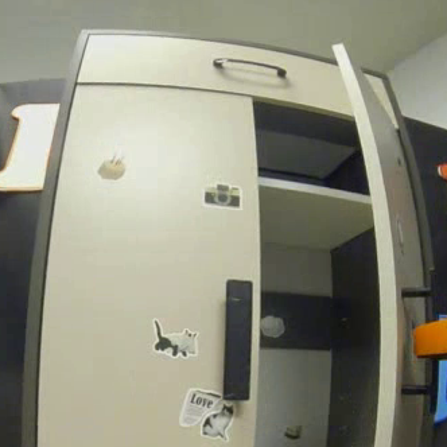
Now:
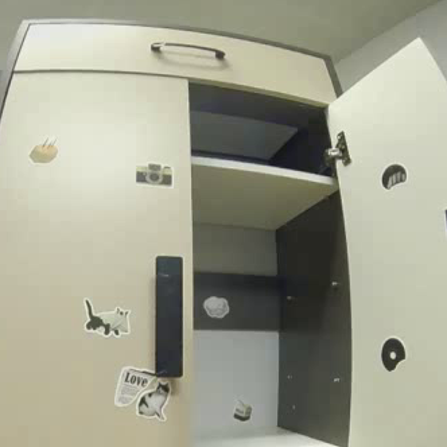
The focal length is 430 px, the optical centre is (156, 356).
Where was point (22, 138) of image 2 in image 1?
[89, 153]
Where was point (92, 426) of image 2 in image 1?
[156, 444]
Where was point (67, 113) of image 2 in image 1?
[134, 129]
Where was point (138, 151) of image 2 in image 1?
[206, 170]
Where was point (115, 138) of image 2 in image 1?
[183, 156]
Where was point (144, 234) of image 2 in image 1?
[213, 256]
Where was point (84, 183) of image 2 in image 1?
[153, 202]
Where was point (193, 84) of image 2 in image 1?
[257, 102]
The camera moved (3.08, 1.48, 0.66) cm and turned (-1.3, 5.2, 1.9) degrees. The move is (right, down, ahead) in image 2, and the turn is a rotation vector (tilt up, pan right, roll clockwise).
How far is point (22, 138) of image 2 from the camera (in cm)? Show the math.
Match in image 1: (89, 153)
Lens distortion: too large to triangulate
Estimated depth ≈ 44.7 cm
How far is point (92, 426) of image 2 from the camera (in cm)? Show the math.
Match in image 1: (156, 444)
Lens distortion: too large to triangulate
Estimated depth ≈ 46.3 cm
